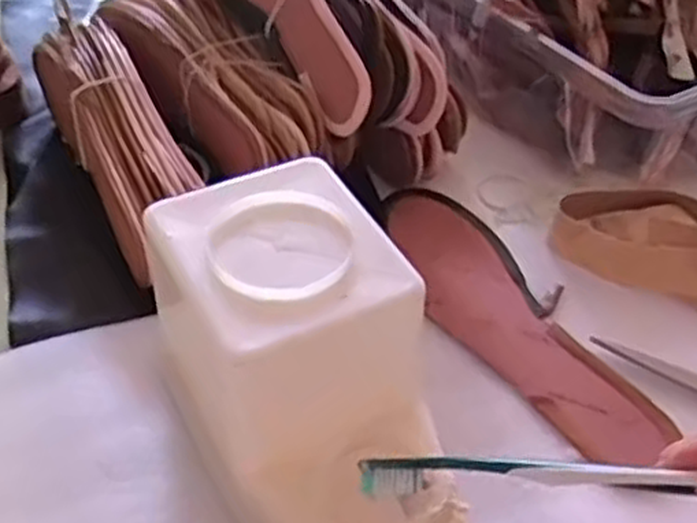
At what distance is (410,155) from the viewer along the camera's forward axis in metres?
0.572

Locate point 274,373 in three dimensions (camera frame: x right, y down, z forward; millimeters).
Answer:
(-32, 48, 365)

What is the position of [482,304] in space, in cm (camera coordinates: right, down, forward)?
(8.2, 2.6, 51.6)

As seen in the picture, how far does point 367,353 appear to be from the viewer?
373 mm

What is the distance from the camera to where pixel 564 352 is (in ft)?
1.574

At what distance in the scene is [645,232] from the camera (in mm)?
551

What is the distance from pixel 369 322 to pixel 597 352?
180 mm

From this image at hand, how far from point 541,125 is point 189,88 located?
0.260m

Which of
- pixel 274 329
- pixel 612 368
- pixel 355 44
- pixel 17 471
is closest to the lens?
pixel 274 329

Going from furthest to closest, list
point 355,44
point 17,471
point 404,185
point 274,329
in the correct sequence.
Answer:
point 404,185 → point 355,44 → point 17,471 → point 274,329

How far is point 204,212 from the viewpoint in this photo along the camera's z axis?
39.8cm

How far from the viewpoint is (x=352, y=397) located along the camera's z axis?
0.375 m

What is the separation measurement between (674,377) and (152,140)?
0.344 metres

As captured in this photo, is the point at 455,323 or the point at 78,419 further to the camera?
the point at 455,323

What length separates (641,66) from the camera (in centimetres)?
60.0

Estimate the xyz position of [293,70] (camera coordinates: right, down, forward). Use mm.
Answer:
(-37, -129, 573)

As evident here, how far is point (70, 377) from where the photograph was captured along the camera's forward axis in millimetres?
451

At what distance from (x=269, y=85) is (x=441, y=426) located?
24.8 centimetres

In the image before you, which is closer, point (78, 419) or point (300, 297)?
point (300, 297)

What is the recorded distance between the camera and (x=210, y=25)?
0.617 meters

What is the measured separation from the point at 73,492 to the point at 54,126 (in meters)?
0.321

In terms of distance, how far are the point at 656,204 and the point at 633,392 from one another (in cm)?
16.4

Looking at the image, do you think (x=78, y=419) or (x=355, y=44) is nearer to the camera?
(x=78, y=419)
